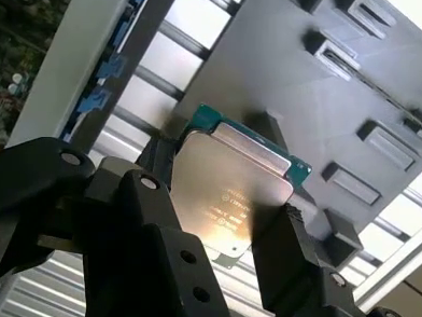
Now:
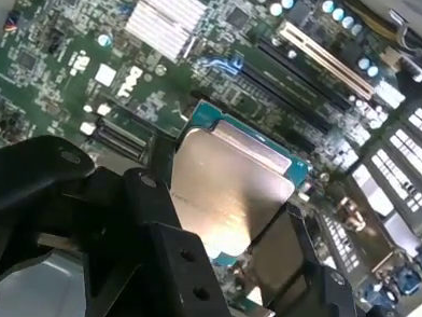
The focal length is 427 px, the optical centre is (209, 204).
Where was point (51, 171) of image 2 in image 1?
on the gripper
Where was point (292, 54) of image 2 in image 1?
out of view
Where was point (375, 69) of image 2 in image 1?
out of view
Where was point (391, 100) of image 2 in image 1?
out of view
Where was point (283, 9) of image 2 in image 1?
out of view
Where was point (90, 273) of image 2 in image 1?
on the gripper
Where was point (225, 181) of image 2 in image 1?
moved
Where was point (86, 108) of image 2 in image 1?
out of view
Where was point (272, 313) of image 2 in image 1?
on the gripper
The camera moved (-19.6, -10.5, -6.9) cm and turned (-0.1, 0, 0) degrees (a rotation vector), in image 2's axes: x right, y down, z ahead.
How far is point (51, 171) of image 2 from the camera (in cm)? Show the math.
Same point in image 1: it moves with the camera, so can't triangulate
Depth ~ 9.5 cm
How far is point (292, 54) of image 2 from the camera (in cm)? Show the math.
Same point in image 1: out of view, so can't triangulate
Depth ~ 30.3 cm
